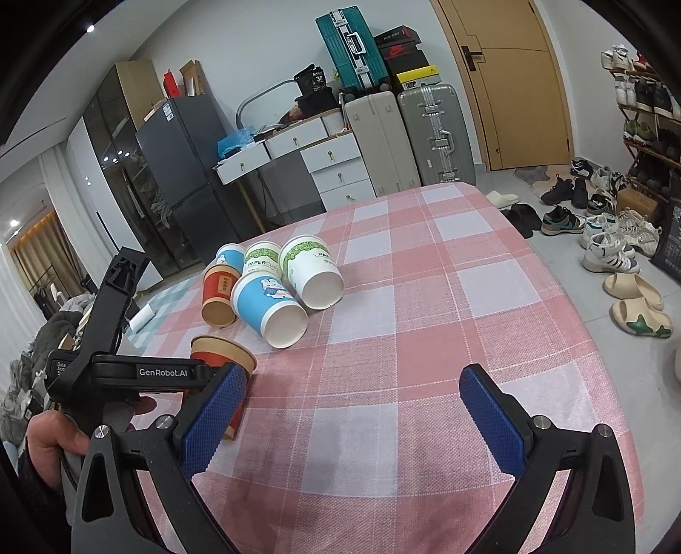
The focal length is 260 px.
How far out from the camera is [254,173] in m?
2.108

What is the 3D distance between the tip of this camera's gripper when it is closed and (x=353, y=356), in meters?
0.121

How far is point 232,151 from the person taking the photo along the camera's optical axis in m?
1.631

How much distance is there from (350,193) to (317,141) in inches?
17.21

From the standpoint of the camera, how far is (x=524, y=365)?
0.171 metres

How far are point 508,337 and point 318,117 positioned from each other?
1.738 meters

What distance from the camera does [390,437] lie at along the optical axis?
0.172m

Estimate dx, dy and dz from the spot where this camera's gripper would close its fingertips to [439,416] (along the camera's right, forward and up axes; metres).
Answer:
(0.065, 0.042, -0.055)

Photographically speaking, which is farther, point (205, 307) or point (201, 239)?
point (201, 239)

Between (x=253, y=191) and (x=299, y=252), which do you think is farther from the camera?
(x=253, y=191)

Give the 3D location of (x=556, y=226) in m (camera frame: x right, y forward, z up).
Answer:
(1.148, 1.077, 0.371)

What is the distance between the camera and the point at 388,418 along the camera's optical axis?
0.607 feet

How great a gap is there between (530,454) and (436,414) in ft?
0.421

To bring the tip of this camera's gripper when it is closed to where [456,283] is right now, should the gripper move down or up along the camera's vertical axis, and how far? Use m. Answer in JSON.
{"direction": "up", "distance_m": 0.048}

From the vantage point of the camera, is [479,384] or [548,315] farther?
[548,315]

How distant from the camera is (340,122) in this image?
4.820 ft

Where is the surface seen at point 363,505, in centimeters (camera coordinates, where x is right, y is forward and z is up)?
(0.9, 13.5, -14.5)

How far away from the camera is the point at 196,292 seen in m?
0.550

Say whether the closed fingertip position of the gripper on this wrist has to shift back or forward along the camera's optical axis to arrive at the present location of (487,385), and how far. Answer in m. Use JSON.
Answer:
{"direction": "back", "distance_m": 0.042}

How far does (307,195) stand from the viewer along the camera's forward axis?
7.569 feet

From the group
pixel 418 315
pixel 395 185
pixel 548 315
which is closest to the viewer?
pixel 548 315

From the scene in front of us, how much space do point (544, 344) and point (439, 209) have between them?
329 mm

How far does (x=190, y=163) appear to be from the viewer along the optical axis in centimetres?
160.9

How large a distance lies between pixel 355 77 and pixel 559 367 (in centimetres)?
181.2

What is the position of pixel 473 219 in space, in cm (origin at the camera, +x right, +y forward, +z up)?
(19.6, 37.1, 11.8)

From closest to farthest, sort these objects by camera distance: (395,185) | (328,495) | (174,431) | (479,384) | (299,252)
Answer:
(174,431) → (479,384) → (328,495) → (299,252) → (395,185)

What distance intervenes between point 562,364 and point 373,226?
0.385 meters
